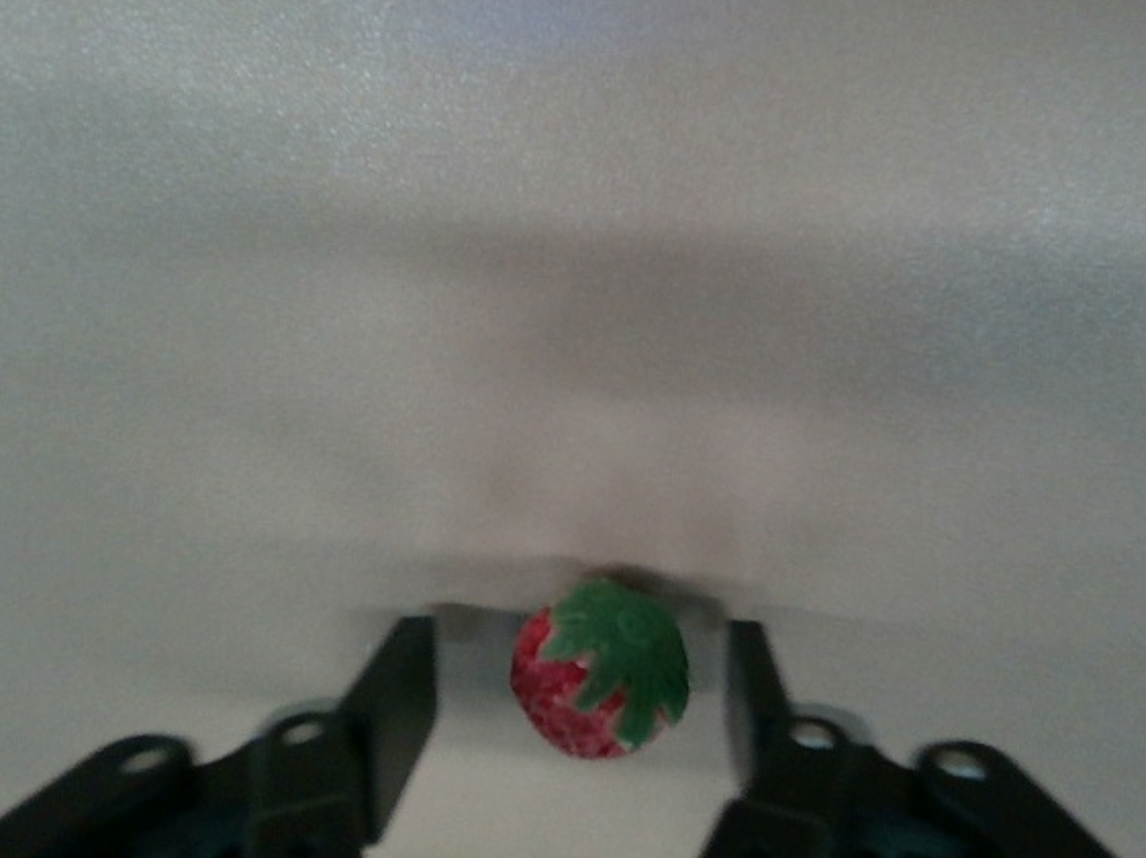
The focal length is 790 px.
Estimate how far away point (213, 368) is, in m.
0.14
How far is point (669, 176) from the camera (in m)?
0.14
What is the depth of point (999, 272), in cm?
14.2
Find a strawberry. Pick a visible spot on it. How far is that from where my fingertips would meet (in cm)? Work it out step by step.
Where the fingertips would meet: at (586, 658), depth ~ 16.4 cm
Strawberry: at (599, 669), depth ~ 13.5 cm
Ahead = object depth - fingertip depth = 13.5 - 16.4 = -2.9 cm
Right of the fingertips ~ 0.4 cm
Down from the fingertips ~ -0.9 cm
Distance = sqrt(ahead**2 + right**2 + down**2) = sqrt((-2.9)**2 + 0.4**2 + (-0.9)**2) = 3.1 cm
